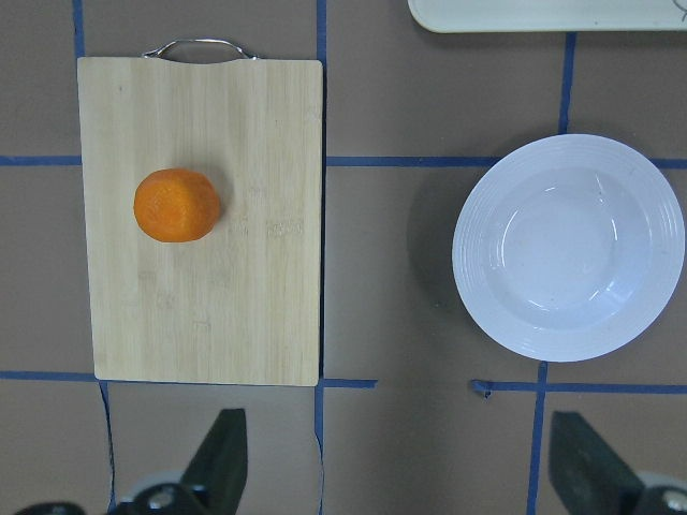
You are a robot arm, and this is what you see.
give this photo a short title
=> tabletop seen from a gripper
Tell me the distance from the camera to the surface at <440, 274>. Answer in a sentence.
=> The camera is 20.5 inches from the surface at <440, 274>.
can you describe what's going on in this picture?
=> a camera looks down at a grey-brown surface marked with blue lines. a wooden cutting board with an orange fruit on it is on the left, and an empty white round dish is on the right. dark gripper fingers poke in at the bottom, and part of a white tray-like item shows at the top.
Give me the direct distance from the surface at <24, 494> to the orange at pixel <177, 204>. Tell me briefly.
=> Looks like 16.6 inches.
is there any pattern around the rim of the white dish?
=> yes, it has fine raised rings running around the rim.
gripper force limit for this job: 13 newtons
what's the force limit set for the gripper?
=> 13 newtons
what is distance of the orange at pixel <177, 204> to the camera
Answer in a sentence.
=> I'd say 17.4 inches.
